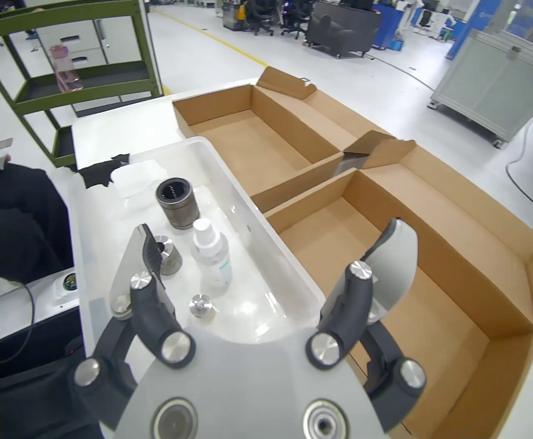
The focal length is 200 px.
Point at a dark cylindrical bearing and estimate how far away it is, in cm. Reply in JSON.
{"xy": [177, 201], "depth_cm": 27.2}
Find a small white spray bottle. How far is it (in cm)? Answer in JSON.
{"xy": [212, 257], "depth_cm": 20.3}
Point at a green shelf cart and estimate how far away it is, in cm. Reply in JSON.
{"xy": [83, 79], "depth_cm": 103.8}
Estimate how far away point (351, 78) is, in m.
2.260
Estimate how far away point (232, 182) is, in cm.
26.4
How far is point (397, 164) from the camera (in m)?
0.432
